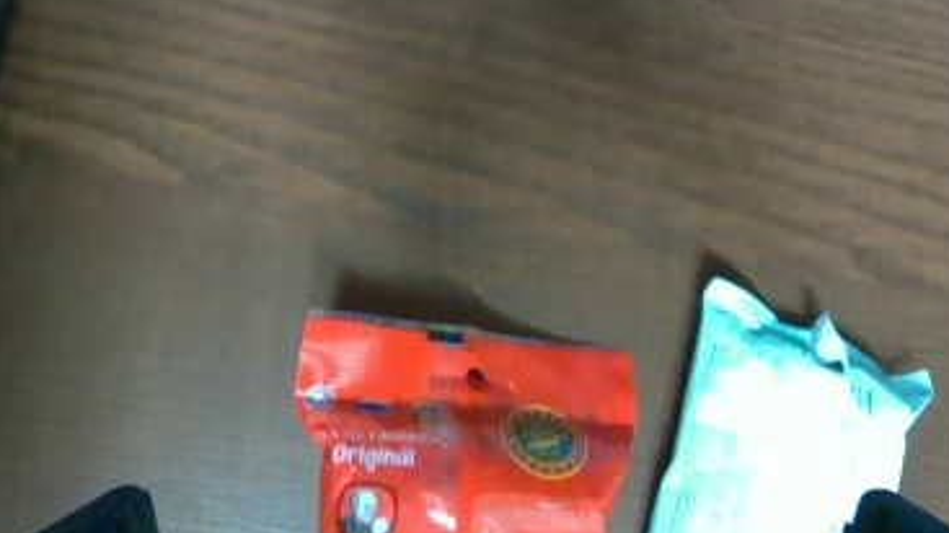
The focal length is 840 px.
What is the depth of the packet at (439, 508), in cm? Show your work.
Actual size ~ 8.7 cm
Endpoints: (321, 508), (608, 508)
Size in the image = 608 - 321 = 287 px
Depth = focal length * actual size / size in the image = 840 * 8.7 / 287 = 25.5 cm
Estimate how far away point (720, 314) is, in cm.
29.4
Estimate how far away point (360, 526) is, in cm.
24.2
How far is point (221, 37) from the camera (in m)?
0.30
